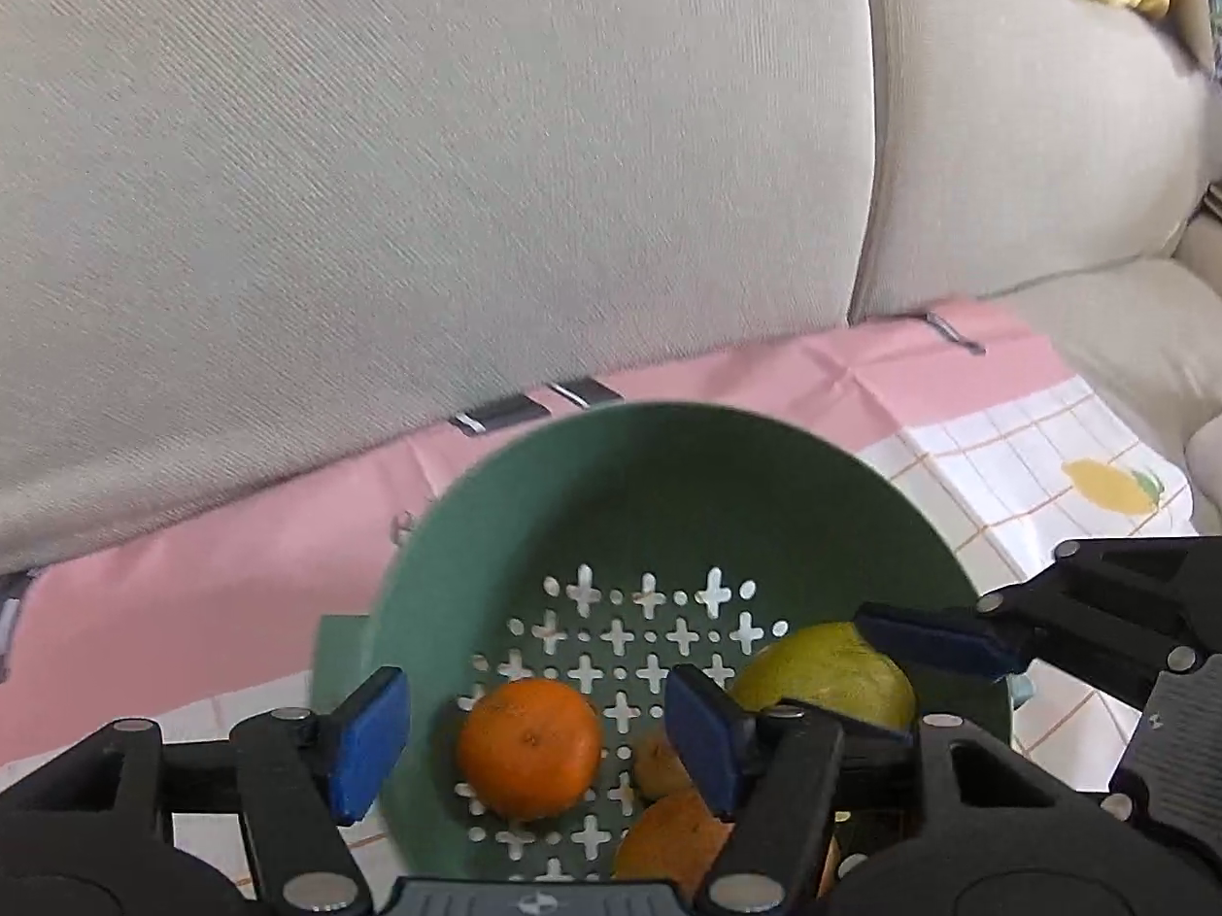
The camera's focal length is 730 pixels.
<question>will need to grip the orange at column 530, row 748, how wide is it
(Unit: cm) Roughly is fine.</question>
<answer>About 5 cm</answer>
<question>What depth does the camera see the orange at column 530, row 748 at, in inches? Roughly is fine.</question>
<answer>About 9 in</answer>
